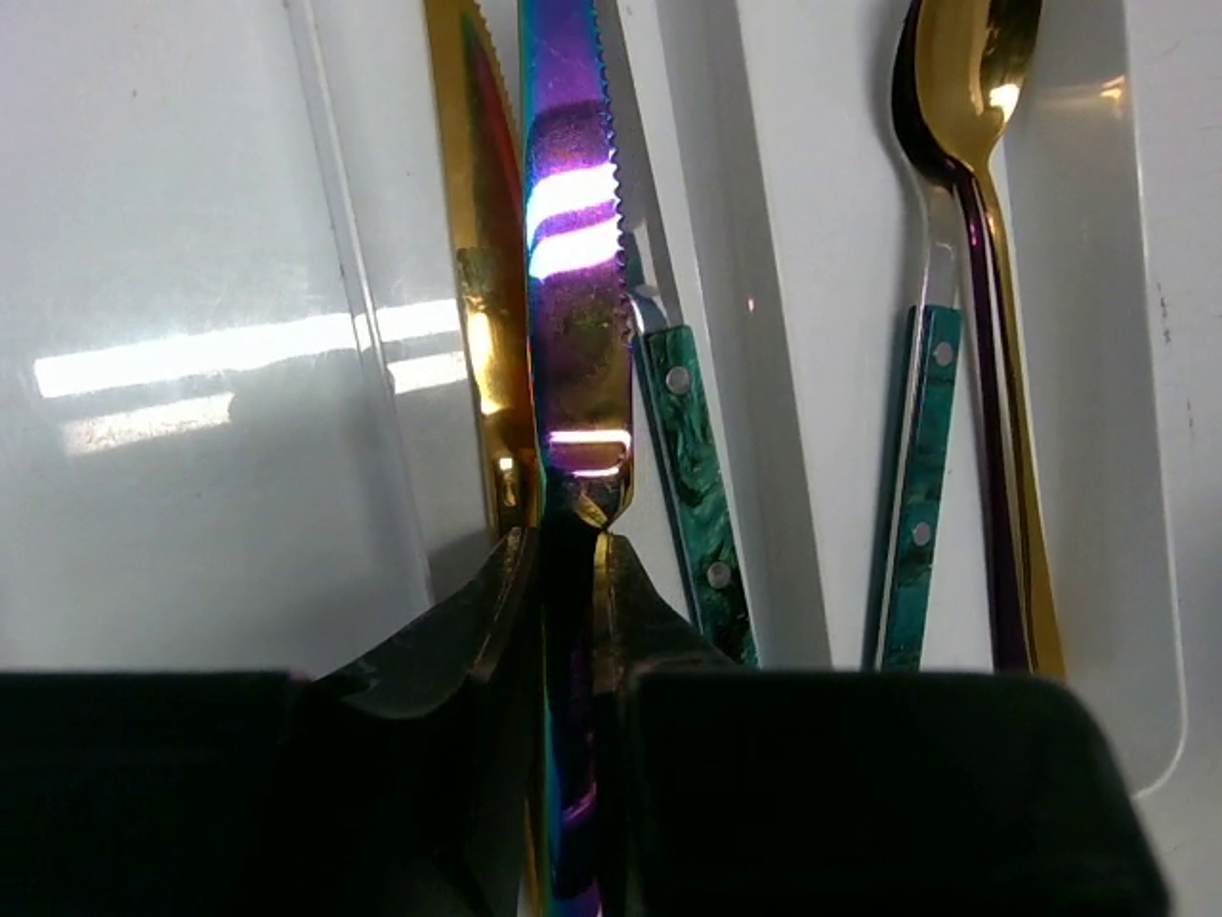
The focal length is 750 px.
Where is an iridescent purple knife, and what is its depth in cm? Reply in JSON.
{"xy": [575, 253], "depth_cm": 13.5}
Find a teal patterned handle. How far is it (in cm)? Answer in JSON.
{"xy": [936, 325], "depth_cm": 18.9}
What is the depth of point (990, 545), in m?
0.214
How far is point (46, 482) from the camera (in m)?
0.136
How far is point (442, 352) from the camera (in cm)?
15.7
